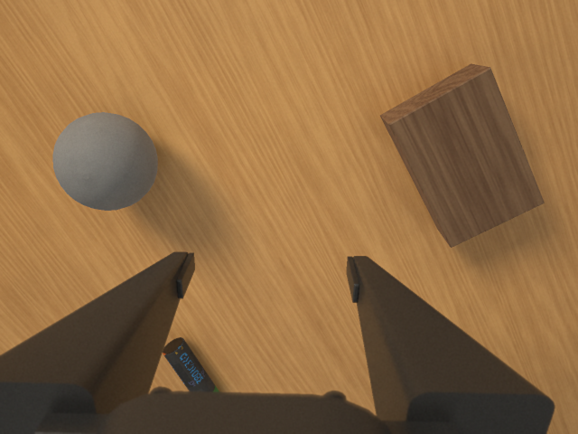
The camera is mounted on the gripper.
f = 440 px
forward fingertip travel left to the battery (mm): 99
approach-axis distance from the fingertips to the ball (mm): 63
TCP line-up move for the block (mm; positive means right and down): (+106, -24)
L/R of the battery w.r.t. gripper: left
gripper advance to level with the block (mm): 85
